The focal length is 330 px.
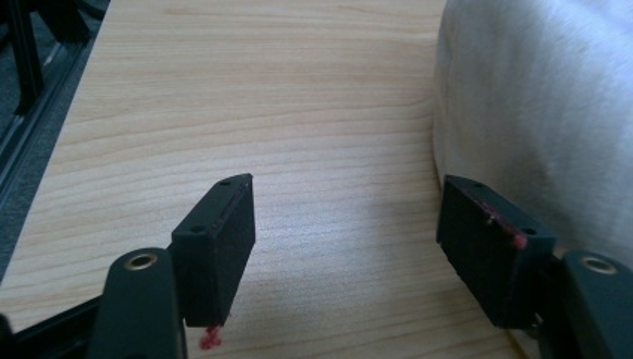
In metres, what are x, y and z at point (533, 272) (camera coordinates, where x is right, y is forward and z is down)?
(0.049, 0.072, 0.021)

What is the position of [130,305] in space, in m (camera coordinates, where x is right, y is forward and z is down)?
(-0.032, 0.055, 0.022)

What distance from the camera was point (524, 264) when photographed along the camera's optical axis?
7.1 cm

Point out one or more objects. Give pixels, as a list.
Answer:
- cream cap [538,112]

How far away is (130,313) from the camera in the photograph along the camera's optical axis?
2.12 inches

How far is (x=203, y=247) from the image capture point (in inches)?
2.80

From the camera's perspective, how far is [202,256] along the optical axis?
72 mm

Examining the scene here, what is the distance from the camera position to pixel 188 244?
0.233 feet

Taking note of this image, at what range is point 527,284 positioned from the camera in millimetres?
73

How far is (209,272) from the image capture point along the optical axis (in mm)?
73

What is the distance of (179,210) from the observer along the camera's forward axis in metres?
0.180
